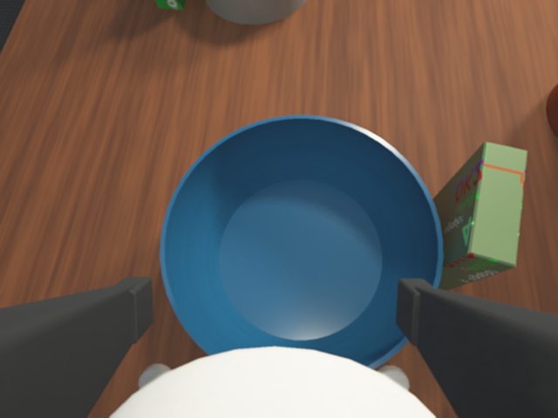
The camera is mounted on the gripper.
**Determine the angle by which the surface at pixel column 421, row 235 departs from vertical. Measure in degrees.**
approximately 14°

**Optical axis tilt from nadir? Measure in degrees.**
approximately 21°

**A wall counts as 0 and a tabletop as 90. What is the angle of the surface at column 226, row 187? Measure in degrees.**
approximately 27°

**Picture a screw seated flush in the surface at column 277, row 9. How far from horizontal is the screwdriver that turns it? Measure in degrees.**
approximately 0°

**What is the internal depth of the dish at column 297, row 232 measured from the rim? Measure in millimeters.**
approximately 44 millimeters

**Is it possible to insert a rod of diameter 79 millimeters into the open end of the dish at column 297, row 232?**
yes

